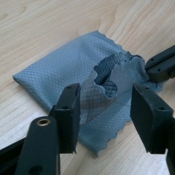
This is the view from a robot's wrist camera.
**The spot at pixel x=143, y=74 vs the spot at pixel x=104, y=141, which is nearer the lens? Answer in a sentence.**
Out of the spot at pixel x=143, y=74 and the spot at pixel x=104, y=141, closest to the camera is the spot at pixel x=104, y=141.

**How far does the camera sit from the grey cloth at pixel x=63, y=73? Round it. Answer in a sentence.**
The distance from the camera to the grey cloth at pixel x=63, y=73 is 0.17 m.

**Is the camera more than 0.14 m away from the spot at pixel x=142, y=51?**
Yes

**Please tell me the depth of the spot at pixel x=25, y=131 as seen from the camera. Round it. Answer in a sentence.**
In this image, the depth of the spot at pixel x=25, y=131 is roughly 0.14 m.

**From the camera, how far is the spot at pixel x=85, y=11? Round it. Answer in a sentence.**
In camera coordinates, the spot at pixel x=85, y=11 has a depth of 0.26 m.

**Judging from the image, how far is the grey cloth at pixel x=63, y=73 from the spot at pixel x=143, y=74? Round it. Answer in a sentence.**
The estimated distance from the spot at pixel x=143, y=74 to the grey cloth at pixel x=63, y=73 is 0.09 m.

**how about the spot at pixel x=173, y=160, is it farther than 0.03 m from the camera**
Yes

